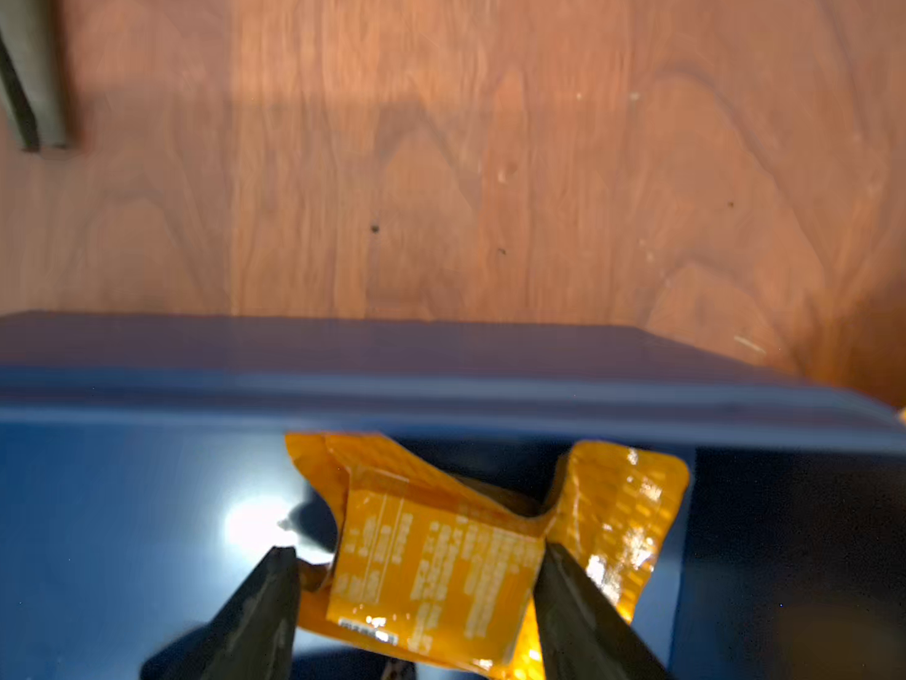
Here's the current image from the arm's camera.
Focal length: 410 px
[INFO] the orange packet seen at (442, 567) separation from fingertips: 1.9cm
